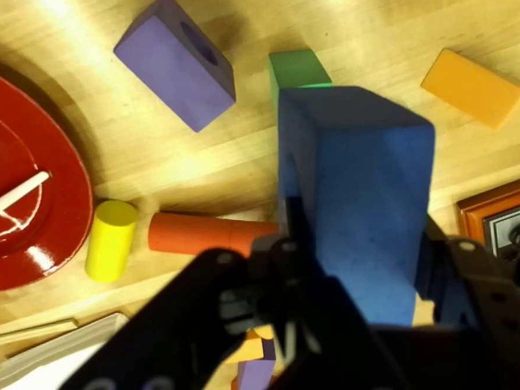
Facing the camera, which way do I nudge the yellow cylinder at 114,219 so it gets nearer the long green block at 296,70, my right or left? left
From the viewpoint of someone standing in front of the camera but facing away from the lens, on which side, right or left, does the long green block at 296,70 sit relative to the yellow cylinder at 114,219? right
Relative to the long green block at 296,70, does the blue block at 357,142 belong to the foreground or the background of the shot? the foreground
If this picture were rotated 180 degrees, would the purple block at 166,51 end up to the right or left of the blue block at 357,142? right
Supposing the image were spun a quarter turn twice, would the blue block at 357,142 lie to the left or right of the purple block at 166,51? left
